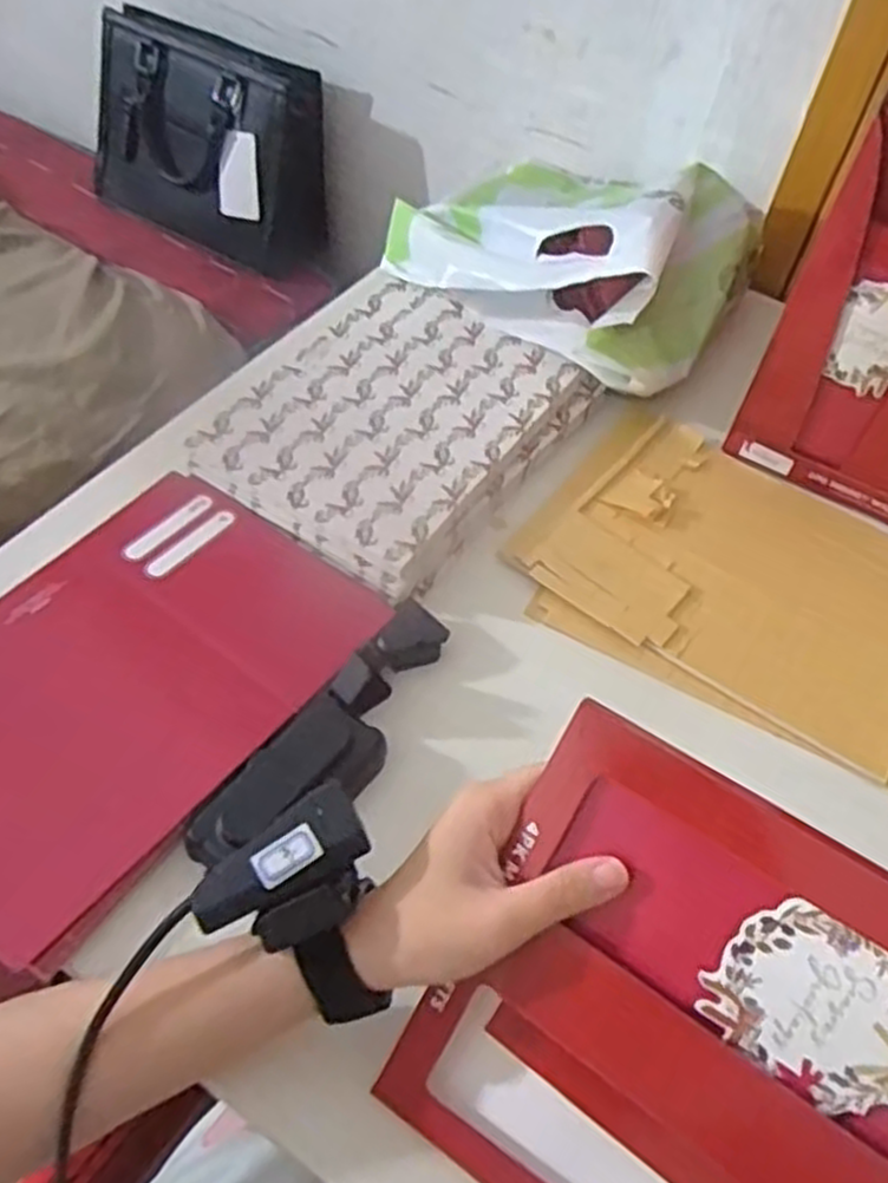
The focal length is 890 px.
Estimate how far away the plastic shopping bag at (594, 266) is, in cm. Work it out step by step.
Edges: (381, 256), (757, 254)
True size ≈ 28.9 cm
Size in the image = √((757 - 381)² + (256 - 254)²) = 376 px
Depth = focal length · true size / size in the image = 890 · 28.9 / 376 = 68.4 cm
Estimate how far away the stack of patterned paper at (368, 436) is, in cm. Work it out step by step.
Edges: (188, 470), (600, 391)
True size ≈ 29.6 cm
Size in the image = √((600 - 188)² + (470 - 391)²) = 420 px
Depth = focal length · true size / size in the image = 890 · 29.6 / 420 = 62.7 cm
